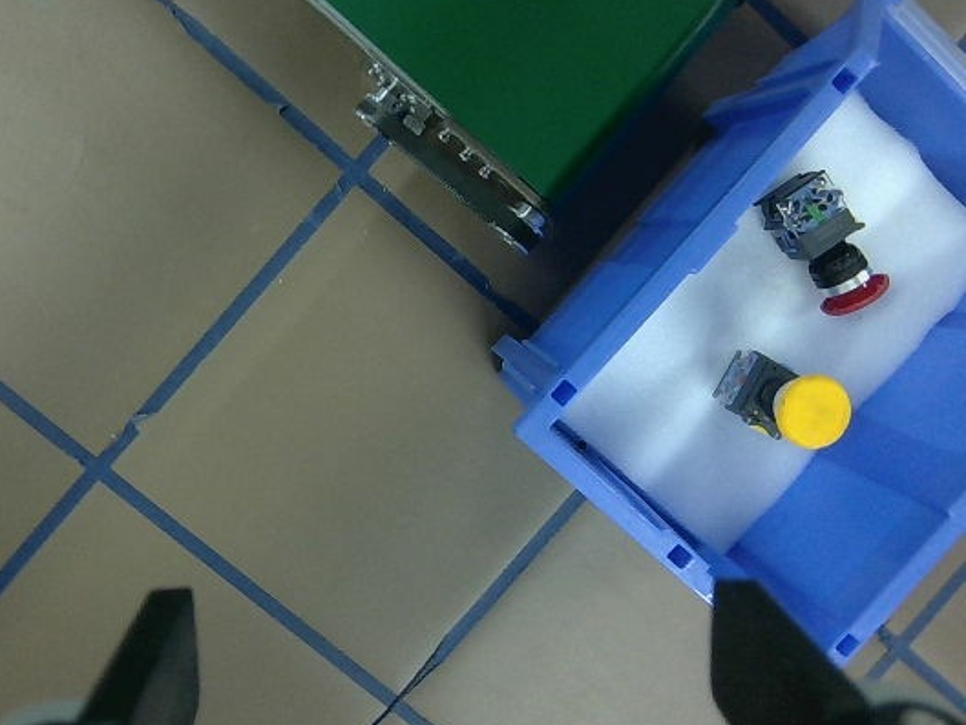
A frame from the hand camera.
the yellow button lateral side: Right
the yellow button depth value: 43 cm
